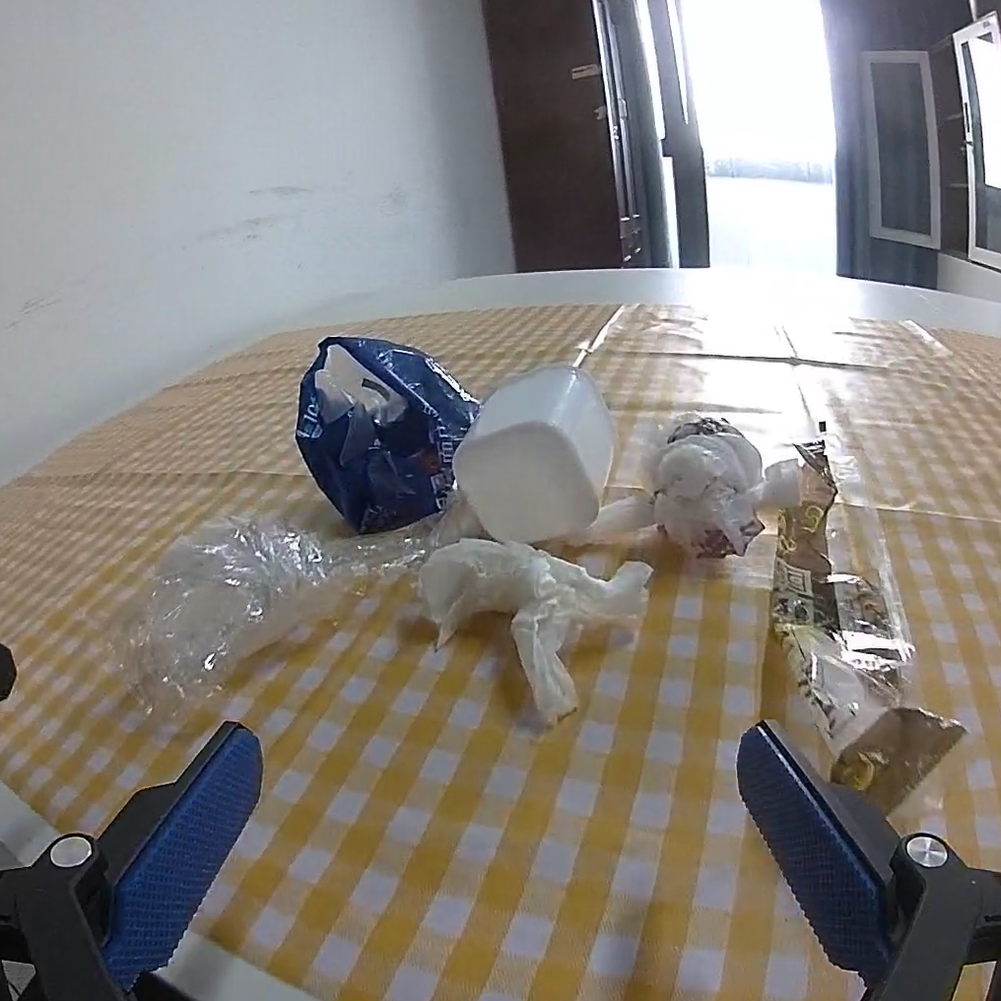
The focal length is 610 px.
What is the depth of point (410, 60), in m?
1.362
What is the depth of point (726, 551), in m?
0.231
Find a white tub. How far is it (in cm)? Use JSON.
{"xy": [532, 465], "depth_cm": 24.3}
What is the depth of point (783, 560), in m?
0.235
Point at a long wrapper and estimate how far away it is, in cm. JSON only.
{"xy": [839, 618], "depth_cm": 20.2}
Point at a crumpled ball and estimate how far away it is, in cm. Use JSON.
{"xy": [700, 482], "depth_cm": 22.5}
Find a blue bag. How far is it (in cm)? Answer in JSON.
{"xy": [369, 452], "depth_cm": 30.3}
